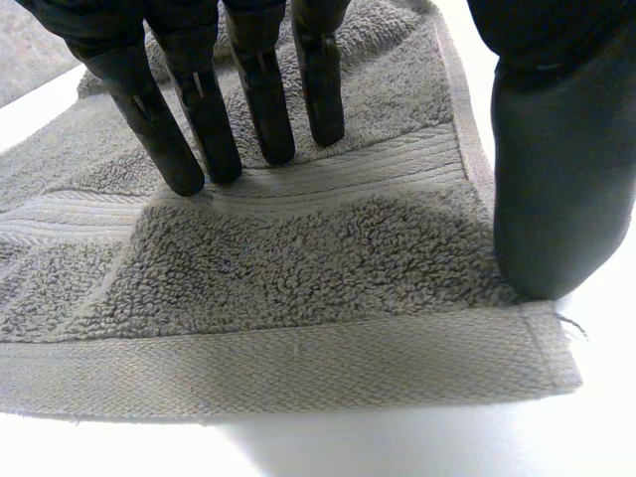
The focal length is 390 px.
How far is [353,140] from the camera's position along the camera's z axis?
0.168 m

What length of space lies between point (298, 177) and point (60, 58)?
29.25 inches

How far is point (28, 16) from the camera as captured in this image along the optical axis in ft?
2.072

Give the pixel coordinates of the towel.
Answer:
(297, 258)

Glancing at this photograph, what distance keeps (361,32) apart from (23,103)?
24.50 inches

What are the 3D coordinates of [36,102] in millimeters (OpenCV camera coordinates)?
(-417, -205, 570)

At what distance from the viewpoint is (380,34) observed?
0.688 ft

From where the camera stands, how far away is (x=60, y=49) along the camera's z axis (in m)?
0.674

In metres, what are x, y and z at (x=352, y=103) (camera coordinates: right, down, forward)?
(0.016, -0.067, 0.190)

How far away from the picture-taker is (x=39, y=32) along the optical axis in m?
0.646

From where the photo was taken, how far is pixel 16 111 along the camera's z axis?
1.853 ft

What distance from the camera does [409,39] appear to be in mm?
211

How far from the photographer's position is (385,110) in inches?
7.01
